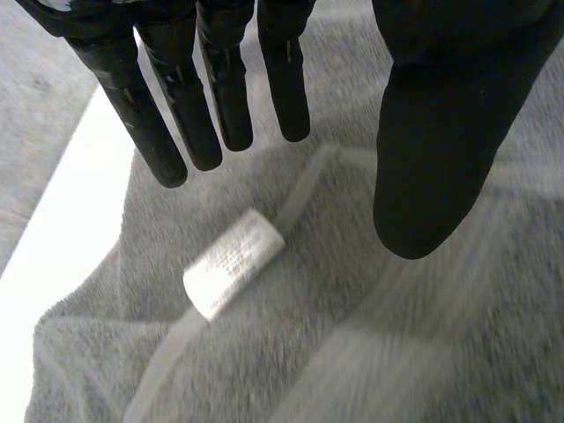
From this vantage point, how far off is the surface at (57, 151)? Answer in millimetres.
About 566 millimetres from the camera.
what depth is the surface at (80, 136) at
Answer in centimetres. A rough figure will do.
57 centimetres.
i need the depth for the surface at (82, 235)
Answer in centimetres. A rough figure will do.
Looks like 42 centimetres.
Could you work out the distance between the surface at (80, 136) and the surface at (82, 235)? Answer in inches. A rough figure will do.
roughly 9 inches
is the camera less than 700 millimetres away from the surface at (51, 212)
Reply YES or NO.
YES
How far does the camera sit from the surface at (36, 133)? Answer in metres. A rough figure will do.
Approximately 0.55 metres.
